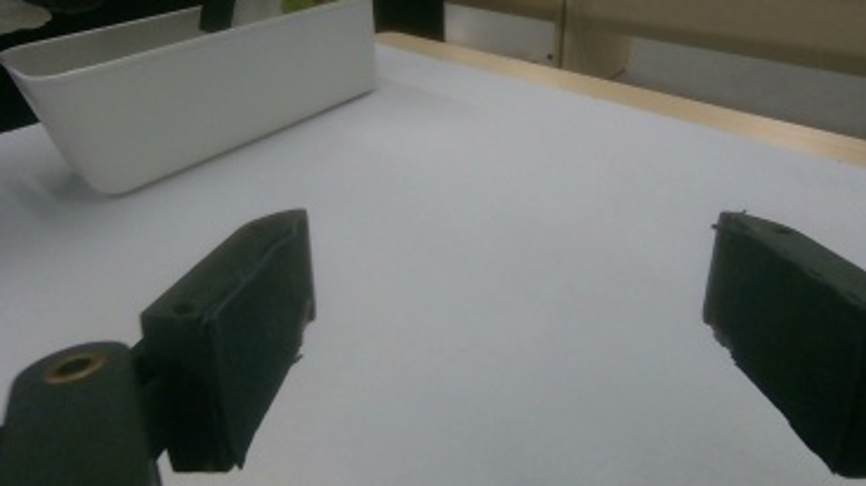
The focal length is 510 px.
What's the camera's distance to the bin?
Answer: 36.8 centimeters
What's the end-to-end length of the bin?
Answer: 26.1 centimeters
